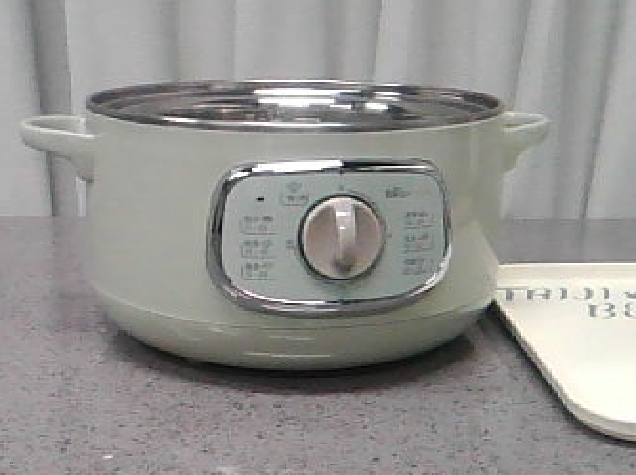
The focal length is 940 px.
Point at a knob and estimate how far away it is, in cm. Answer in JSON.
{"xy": [342, 229], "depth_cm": 43.9}
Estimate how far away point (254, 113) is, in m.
0.645
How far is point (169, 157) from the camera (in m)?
0.458
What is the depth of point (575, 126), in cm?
87.0
